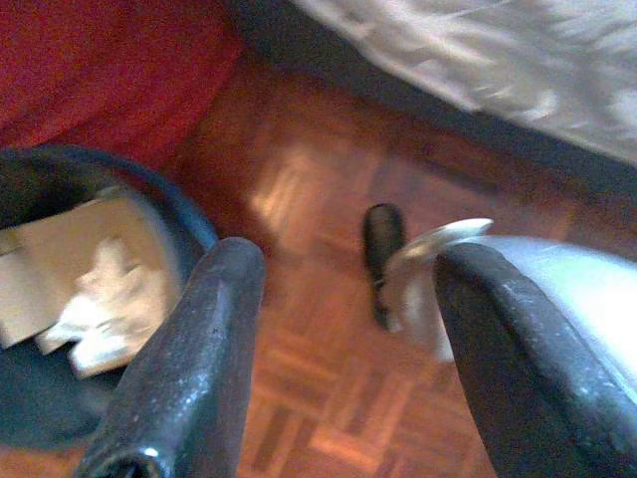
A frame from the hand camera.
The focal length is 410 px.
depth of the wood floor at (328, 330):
66.3 cm
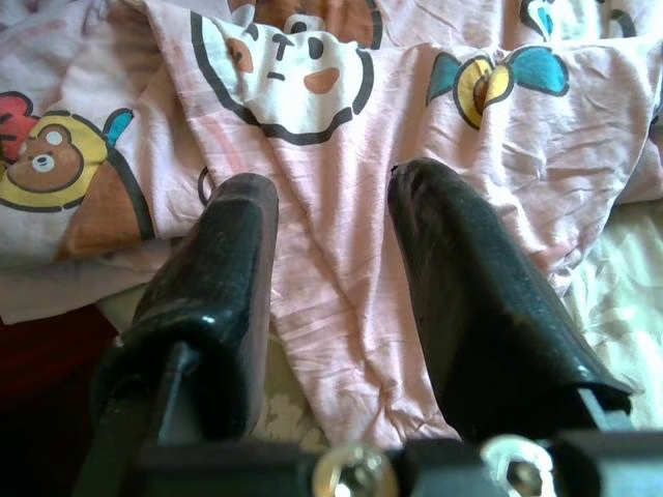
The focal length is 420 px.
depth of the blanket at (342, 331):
28.7 cm
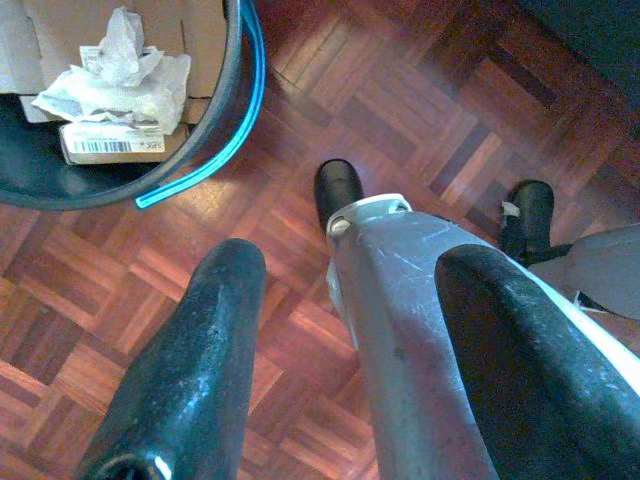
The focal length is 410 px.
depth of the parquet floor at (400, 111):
59.0 cm
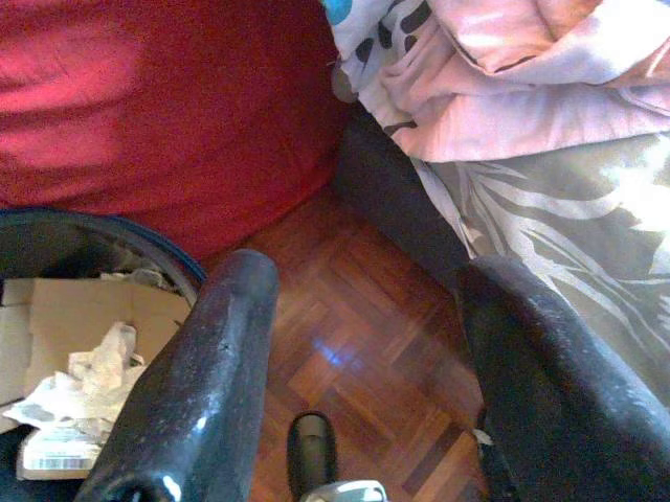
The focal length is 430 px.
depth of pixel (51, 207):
36.7 cm
